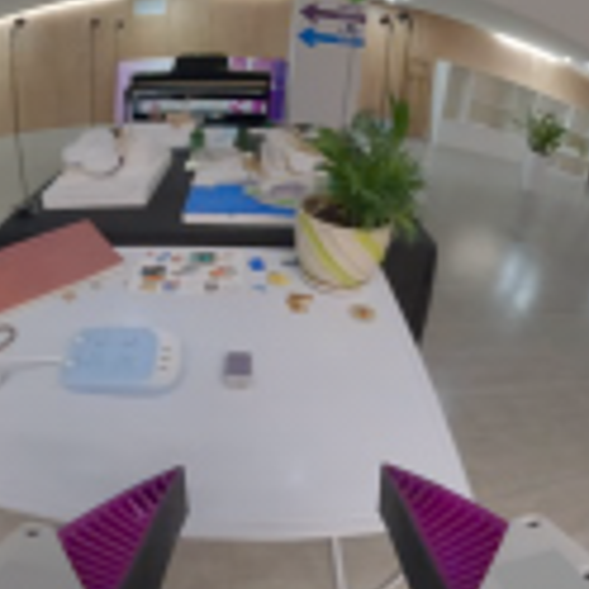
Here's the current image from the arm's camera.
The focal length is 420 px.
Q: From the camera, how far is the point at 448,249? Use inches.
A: roughly 114.0 in
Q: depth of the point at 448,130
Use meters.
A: roughly 5.514 m
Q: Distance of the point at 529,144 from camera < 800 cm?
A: yes
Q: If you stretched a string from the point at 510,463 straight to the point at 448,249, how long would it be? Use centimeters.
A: roughly 181.9 cm
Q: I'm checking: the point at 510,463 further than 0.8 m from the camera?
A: yes
